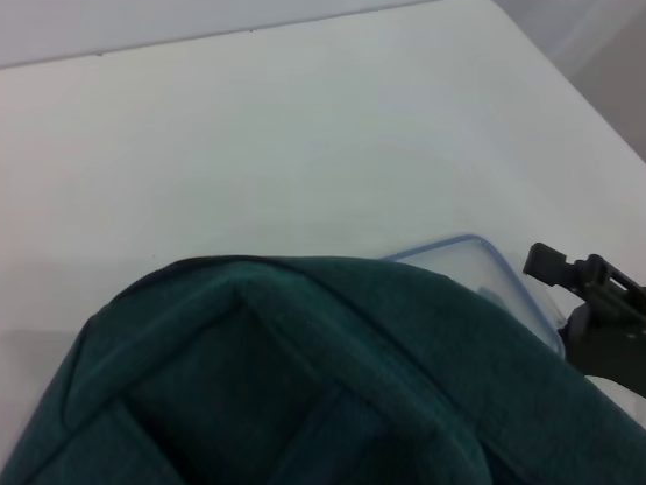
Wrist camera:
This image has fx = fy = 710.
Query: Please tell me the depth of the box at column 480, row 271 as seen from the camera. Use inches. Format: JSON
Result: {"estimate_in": 20.4}
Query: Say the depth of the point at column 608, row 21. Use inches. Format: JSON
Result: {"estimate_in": 54.8}
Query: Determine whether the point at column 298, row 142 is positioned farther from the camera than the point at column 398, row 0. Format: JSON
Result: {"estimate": false}
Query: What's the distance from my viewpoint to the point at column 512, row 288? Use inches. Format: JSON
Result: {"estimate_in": 20.8}
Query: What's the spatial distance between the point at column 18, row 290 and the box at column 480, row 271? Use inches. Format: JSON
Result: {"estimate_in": 12.6}
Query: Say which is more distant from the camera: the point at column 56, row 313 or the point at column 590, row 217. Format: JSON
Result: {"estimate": "point at column 590, row 217"}
